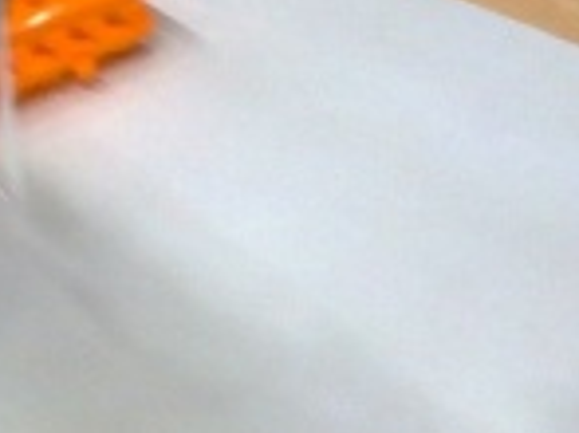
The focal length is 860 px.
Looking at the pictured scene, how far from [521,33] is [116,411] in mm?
306

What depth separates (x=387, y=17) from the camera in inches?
19.11

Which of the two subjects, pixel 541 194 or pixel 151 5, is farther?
pixel 151 5

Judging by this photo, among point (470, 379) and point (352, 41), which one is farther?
point (352, 41)

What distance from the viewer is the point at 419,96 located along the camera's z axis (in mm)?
430

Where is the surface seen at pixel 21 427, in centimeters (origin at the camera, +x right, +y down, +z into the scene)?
(-9.1, 7.1, 29.0)

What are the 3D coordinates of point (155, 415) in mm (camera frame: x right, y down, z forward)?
(-46, 67, 294)

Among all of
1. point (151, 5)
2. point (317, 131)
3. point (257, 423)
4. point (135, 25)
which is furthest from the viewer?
point (151, 5)

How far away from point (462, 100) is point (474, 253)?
105 millimetres

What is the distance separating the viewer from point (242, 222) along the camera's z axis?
36.4cm

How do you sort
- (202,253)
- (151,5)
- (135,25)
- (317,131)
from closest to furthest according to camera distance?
(202,253), (317,131), (135,25), (151,5)

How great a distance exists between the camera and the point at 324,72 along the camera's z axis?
0.446 metres

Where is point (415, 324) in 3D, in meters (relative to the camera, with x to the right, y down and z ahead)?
(0.046, 0.039, 0.325)

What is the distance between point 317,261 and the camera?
0.348m

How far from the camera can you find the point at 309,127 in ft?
1.347

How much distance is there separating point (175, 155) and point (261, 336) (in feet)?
0.370

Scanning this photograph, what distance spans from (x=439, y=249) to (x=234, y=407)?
109 mm

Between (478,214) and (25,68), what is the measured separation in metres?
0.227

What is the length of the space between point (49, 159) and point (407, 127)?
17.0 cm

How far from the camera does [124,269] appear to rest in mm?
343

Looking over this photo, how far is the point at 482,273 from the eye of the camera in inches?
13.55

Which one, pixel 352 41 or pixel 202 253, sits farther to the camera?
pixel 352 41

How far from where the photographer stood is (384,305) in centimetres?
33.1
